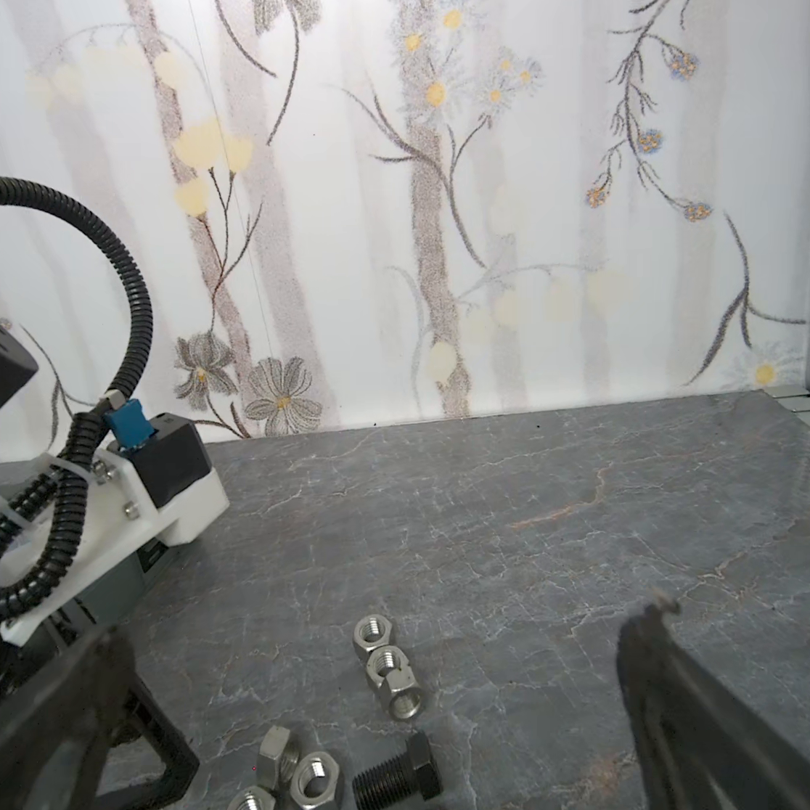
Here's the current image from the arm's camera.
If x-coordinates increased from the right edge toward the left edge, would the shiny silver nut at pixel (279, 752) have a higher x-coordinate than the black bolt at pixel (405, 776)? yes
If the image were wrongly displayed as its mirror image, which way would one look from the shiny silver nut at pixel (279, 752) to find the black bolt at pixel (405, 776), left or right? left
